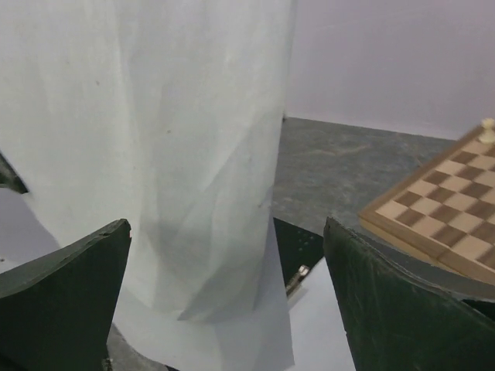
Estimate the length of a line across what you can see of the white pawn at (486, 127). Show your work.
Actual span: about 4.0 cm
Edges: (484, 119), (490, 143)
Span in the image = sqrt((490 - 484)^2 + (143 - 119)^2) = 25 px
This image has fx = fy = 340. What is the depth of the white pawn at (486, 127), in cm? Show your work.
Depth = focal length * actual span / span in the image = 340 * 4.0 / 25 = 54.4 cm
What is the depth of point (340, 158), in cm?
71.9
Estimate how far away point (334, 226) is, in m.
0.135
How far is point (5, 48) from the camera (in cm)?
16.3
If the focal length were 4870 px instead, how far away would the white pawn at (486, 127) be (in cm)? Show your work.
Depth = focal length * actual span / span in the image = 4870 * 4.0 / 25 = 779.2 cm
